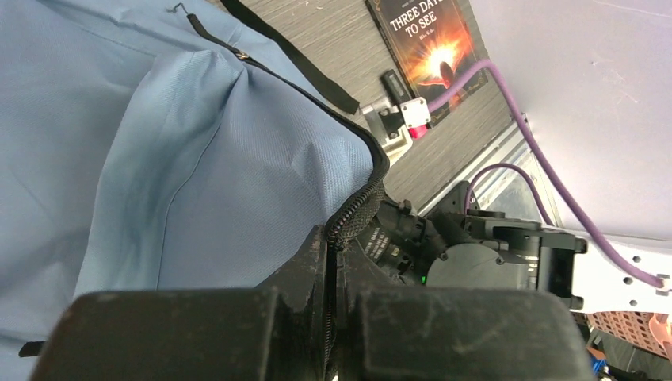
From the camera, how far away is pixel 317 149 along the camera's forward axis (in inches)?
6.86

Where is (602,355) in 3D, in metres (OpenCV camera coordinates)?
(2.065, 1.254, 2.618)

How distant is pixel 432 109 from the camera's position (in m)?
0.521

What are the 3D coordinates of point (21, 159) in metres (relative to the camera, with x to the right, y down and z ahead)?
(-0.248, -0.027, 0.268)

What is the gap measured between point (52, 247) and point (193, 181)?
0.131 meters

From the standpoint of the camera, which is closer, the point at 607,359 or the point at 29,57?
the point at 29,57

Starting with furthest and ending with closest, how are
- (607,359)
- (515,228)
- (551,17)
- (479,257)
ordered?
1. (607,359)
2. (551,17)
3. (515,228)
4. (479,257)

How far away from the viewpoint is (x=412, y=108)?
1.589 feet

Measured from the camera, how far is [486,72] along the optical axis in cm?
60.4

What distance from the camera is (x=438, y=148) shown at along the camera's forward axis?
1.818 feet

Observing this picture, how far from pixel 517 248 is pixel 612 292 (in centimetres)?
7.5

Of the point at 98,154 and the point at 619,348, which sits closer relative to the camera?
the point at 98,154

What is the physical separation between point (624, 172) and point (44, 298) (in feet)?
2.670

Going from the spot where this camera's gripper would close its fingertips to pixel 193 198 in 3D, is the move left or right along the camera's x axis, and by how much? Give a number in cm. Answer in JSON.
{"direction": "left", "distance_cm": 10.9}

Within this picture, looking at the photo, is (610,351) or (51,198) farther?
(610,351)

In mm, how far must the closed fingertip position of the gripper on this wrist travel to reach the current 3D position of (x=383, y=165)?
46

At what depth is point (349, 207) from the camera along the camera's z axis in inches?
5.78

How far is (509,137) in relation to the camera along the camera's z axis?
647 millimetres

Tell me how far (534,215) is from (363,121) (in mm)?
454

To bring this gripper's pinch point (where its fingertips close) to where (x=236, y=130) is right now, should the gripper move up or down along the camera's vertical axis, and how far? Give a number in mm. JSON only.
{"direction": "up", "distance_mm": 60}

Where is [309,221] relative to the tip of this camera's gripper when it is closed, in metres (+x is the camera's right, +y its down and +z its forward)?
(-0.011, -0.003, 0.028)

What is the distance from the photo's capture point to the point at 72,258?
286 mm

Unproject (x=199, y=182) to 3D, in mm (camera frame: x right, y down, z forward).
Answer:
(-107, -8, 267)

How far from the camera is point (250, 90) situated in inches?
9.68

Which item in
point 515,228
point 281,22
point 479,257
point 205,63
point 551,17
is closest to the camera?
point 479,257

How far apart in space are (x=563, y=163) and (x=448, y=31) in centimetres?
36.1

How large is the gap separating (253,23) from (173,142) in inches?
8.00
